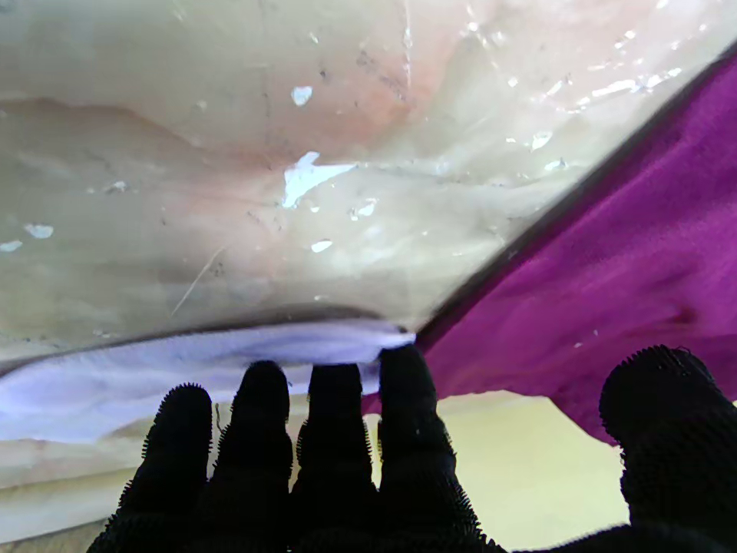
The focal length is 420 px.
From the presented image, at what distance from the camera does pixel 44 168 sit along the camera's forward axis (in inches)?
2.79

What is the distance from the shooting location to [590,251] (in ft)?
0.382

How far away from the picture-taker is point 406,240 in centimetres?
11.3

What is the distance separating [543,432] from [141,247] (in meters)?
0.413

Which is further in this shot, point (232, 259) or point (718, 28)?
point (232, 259)

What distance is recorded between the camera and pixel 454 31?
0.066m

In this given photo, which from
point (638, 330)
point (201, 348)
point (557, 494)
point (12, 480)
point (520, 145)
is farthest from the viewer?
point (557, 494)

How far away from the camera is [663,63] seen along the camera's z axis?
3.13 inches

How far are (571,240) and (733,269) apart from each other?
8.0 centimetres

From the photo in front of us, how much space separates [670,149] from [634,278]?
7.1 cm

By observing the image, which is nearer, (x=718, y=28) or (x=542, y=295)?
(x=718, y=28)

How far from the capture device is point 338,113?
7.4 cm

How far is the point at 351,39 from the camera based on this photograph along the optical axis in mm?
64

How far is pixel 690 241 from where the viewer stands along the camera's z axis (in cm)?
13.5

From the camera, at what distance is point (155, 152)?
0.240 ft

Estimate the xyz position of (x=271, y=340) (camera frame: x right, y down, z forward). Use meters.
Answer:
(-0.031, 0.021, 0.132)

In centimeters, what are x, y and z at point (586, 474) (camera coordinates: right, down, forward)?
(19.6, 17.9, 39.5)

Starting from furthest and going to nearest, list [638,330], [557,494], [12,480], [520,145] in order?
[557,494], [12,480], [638,330], [520,145]

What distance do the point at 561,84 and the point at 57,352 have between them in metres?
0.162

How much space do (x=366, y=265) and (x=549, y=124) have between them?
0.057 m

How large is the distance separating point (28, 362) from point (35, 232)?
3.17 inches

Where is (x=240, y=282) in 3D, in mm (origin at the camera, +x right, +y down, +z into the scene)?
(-36, 2, 117)

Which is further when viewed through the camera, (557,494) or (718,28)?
(557,494)
